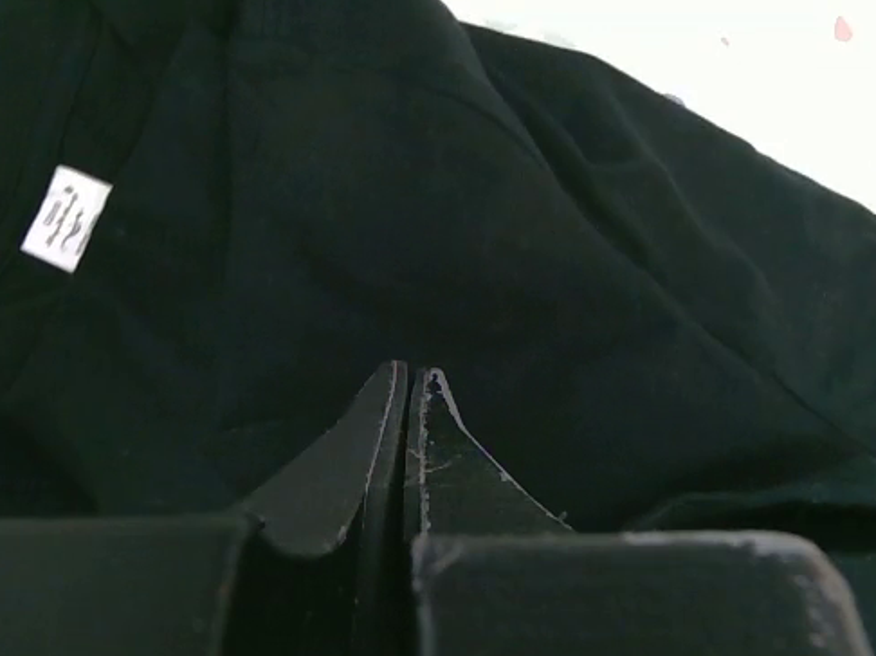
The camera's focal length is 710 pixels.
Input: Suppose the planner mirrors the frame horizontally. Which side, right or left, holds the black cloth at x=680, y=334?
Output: left
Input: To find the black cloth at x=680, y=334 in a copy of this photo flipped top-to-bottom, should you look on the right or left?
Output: right
